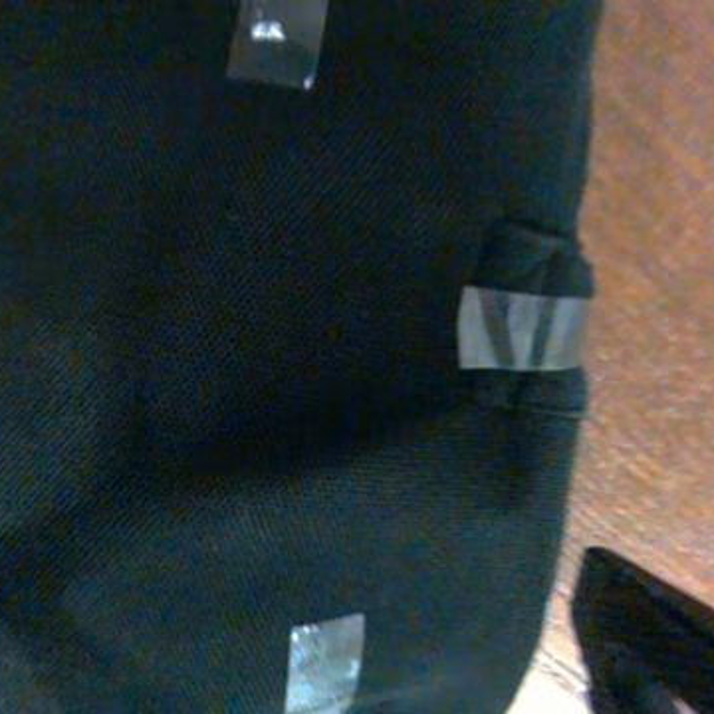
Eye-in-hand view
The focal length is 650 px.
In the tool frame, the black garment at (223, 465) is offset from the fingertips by 0.3 in left, 0.7 in up and 0.2 in forward.
